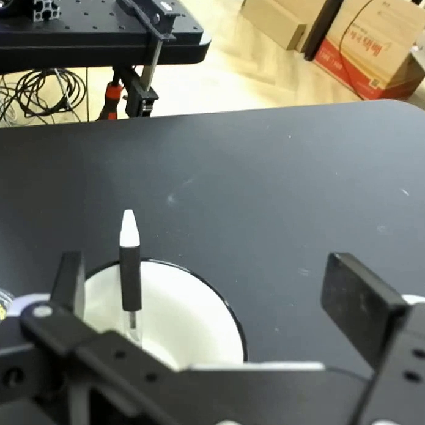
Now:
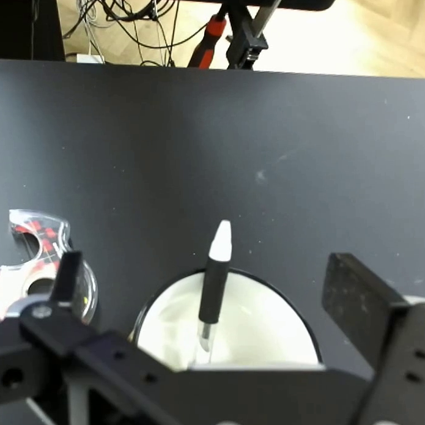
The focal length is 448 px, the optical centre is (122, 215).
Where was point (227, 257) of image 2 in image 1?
[136, 243]
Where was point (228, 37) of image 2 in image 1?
[124, 97]
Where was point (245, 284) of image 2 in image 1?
[157, 269]
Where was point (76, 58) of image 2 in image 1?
hidden
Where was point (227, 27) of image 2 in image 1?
[122, 90]
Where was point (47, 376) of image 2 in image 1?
on the gripper
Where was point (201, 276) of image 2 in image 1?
[116, 268]
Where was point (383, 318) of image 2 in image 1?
on the gripper
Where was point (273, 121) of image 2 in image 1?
[174, 154]
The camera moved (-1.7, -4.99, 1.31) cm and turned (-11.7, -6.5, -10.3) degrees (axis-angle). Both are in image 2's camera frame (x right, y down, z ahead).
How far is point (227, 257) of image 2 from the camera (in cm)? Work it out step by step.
Same point in image 1: (136, 243)
Lens distortion: small
Corrected for the turn = (136, 243) rotated by (11.7, 6.5, 10.3) degrees = (190, 158)
Shift in y = 158 - 257 = -99 px
Pixels from centre = 158 - 215 = -57 px
Depth = (focal length · move down - pixels from centre · move ahead) / shift = (448 · (-4.99) - (-57) · 1.31) / (-99) = (-2235.52 - (-74.67)) / (-99) = -2160.85 / (-99) = 21.8 cm
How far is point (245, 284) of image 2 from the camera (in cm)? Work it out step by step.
Same point in image 1: (157, 269)
Lens distortion: small
Corrected for the turn = (157, 269) rotated by (11.7, 6.5, 10.3) degrees = (206, 188)
Shift in y = 188 - 284 = -96 px
Pixels from centre = 188 - 215 = -27 px
Depth = (focal length · move down - pixels from centre · move ahead) / shift = (448 · (-4.99) - (-27) · 1.31) / (-96) = (-2235.52 - (-35.37)) / (-96) = -2200.15 / (-96) = 22.9 cm
